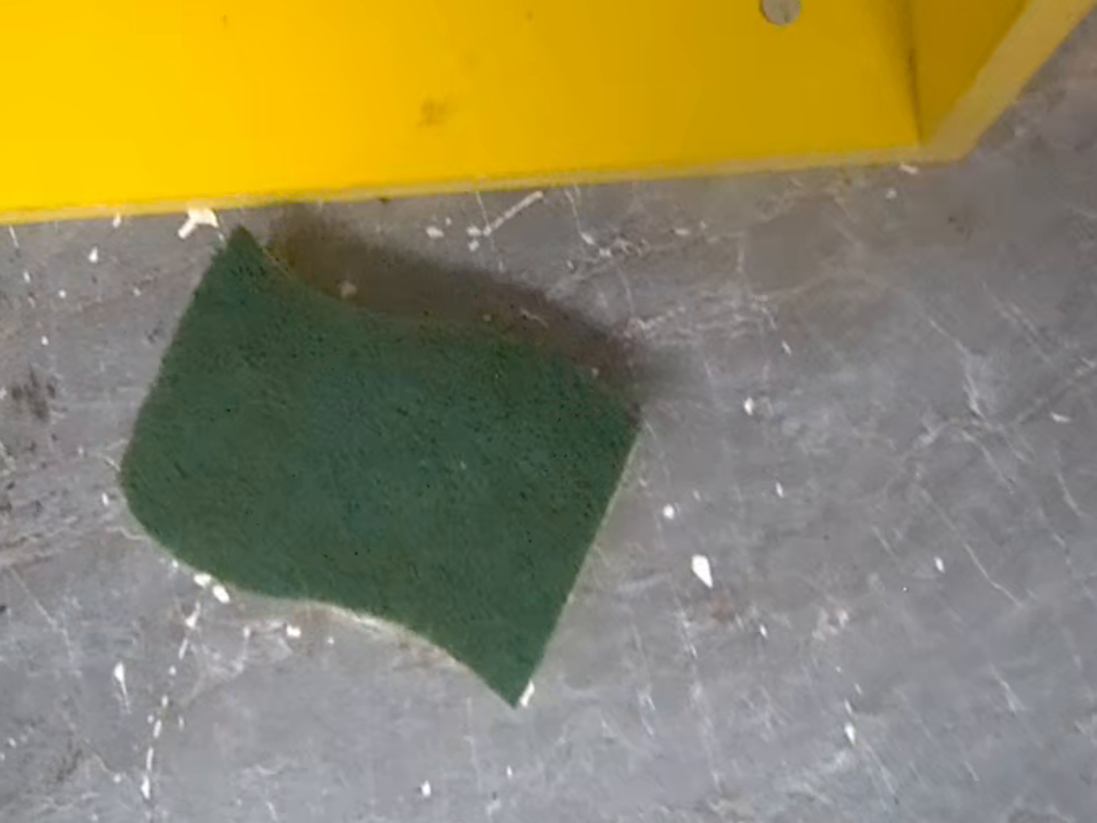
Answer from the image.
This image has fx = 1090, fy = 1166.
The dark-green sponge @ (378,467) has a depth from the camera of 25.0 centimeters.
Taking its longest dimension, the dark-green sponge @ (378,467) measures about 10.9 centimeters.
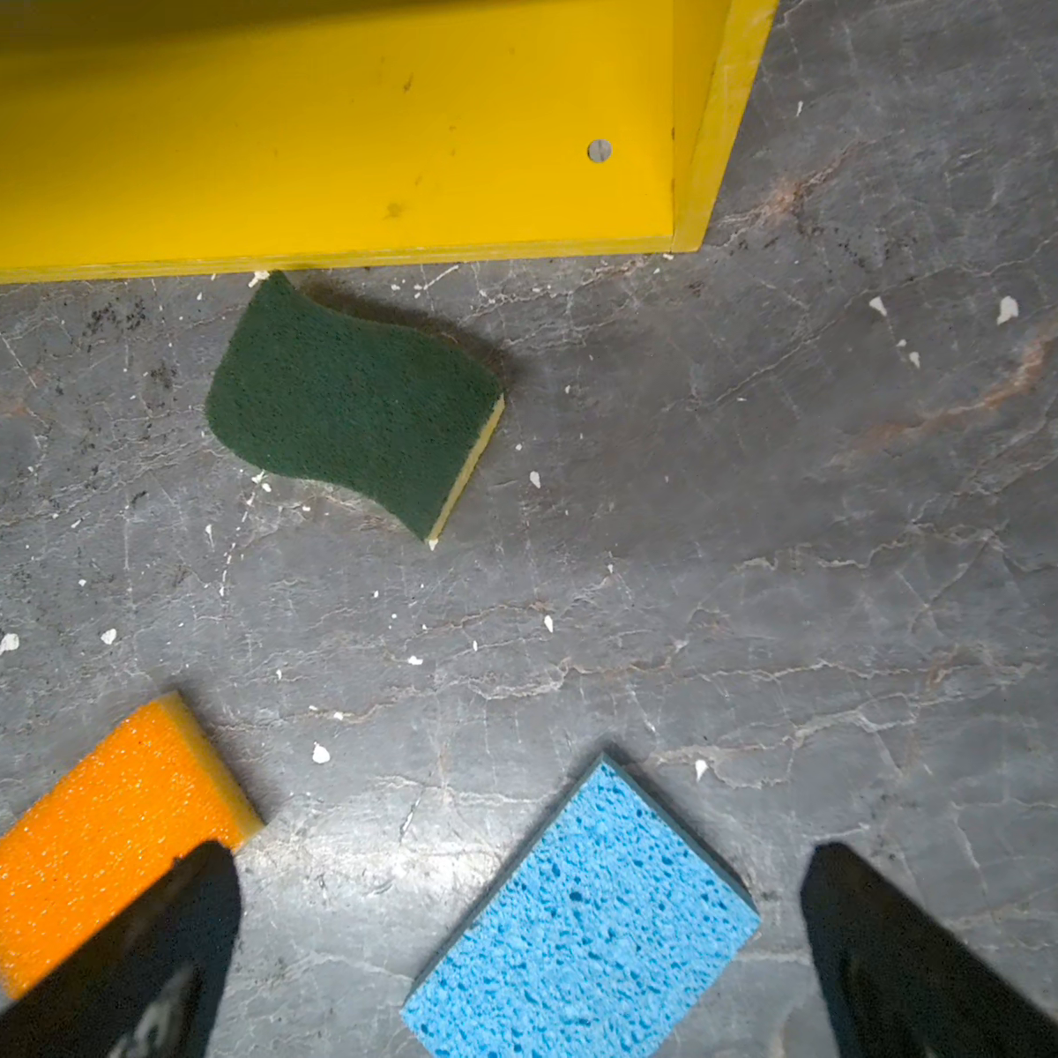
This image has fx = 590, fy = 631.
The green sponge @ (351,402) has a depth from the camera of 23.7 centimeters.
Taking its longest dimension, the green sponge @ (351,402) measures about 11.4 centimeters.
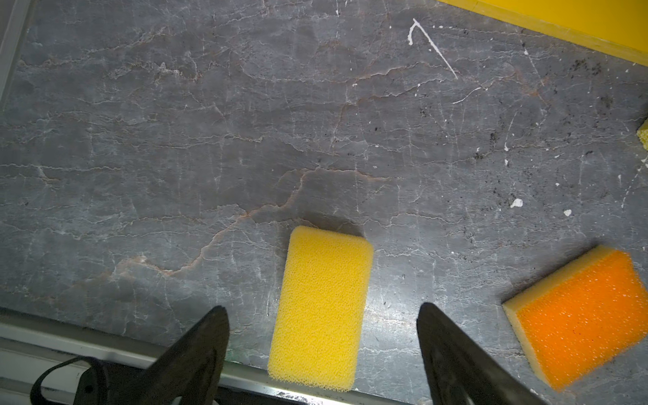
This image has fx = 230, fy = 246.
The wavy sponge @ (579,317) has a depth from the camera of 19.5 centimeters.
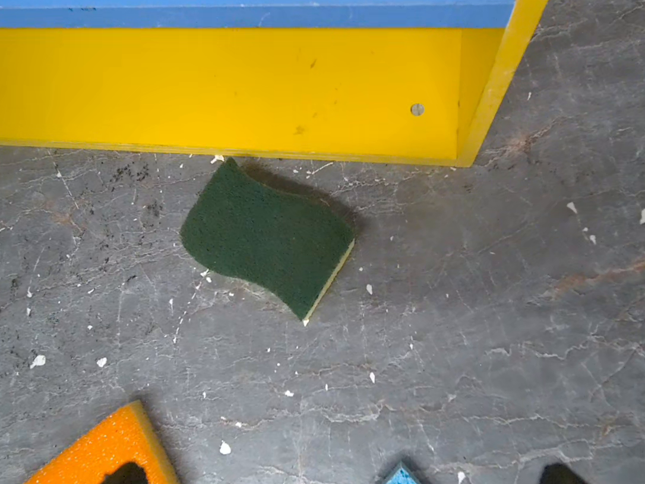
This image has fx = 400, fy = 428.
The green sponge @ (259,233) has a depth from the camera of 27.9 centimeters.
